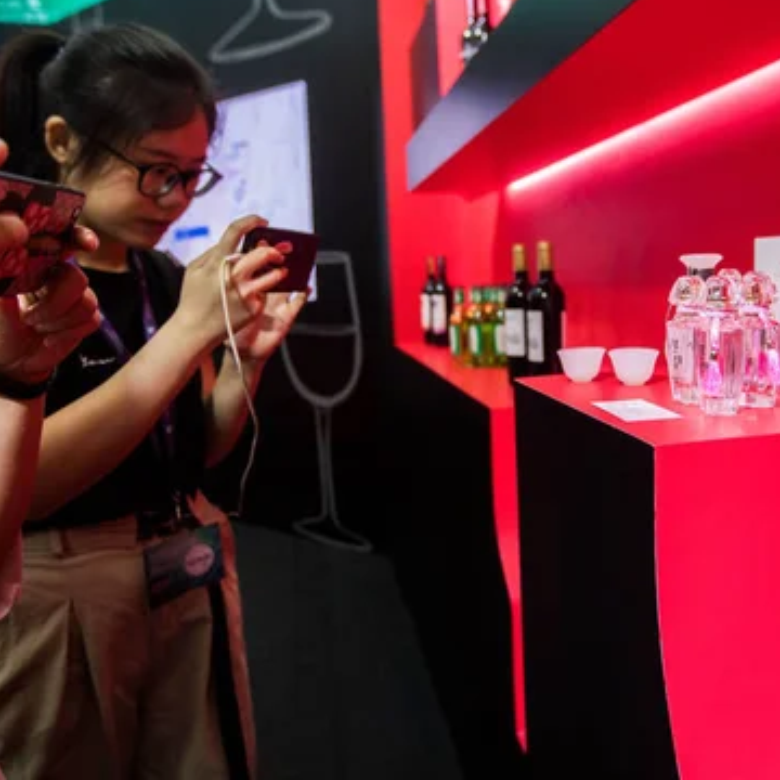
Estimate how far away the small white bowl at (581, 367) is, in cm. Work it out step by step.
Endpoints: (557, 352), (605, 352)
True size ~ 7.2 cm
Size in pixels = 605 - 557 = 48 px
Focal length ~ 720 px
Depth = focal length * true size / size in pixels = 720 * 7.2 / 48 = 108.0 cm
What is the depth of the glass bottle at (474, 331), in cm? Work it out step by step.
Endpoints: (472, 286), (472, 366)
True size ~ 24.8 cm
Size in pixels = 366 - 286 = 80 px
Depth = focal length * true size / size in pixels = 720 * 24.8 / 80 = 223.2 cm
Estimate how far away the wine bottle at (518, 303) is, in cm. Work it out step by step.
Endpoints: (518, 242), (513, 380)
True size ~ 33.6 cm
Size in pixels = sqrt((518 - 513)**2 + (380 - 242)**2) = 138 px
Depth = focal length * true size / size in pixels = 720 * 33.6 / 138 = 175.3 cm
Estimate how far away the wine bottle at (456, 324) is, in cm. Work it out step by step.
Endpoints: (457, 287), (459, 361)
True size ~ 25.6 cm
Size in pixels = sqrt((459 - 457)**2 + (361 - 287)**2) = 74 px
Depth = focal length * true size / size in pixels = 720 * 25.6 / 74 = 249.1 cm
